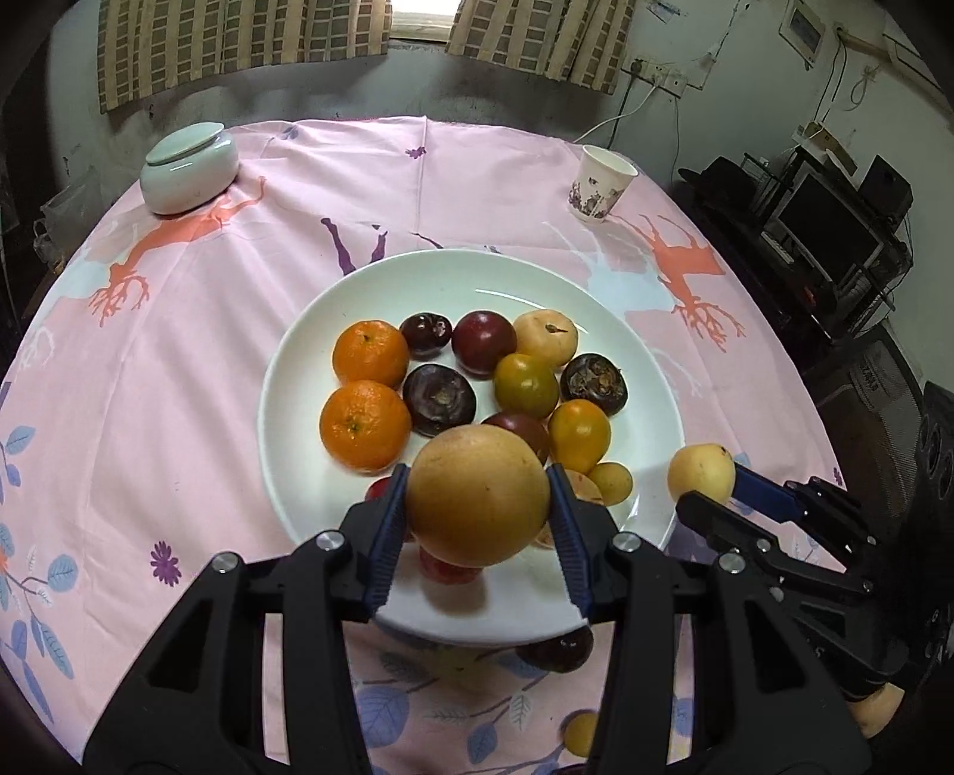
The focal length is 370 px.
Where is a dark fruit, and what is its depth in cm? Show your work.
Location: (485, 337)
Edges: (459, 362), (505, 318)
Span in the image = √((505 − 459)² + (362 − 318)²) = 64 px
Physical span ≈ 3.8 cm
Distance from the camera = focal length × physical span ÷ span in the image = 370 × 3.8 ÷ 64 = 22.0 cm
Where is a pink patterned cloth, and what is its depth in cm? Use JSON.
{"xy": [213, 294], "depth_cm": 23.7}
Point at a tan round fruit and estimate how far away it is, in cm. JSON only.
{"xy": [478, 485], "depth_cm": 9.9}
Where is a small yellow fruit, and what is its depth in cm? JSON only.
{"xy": [700, 467], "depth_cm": 14.4}
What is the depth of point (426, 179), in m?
0.39
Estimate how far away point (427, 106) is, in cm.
82.7
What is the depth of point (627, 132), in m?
0.92
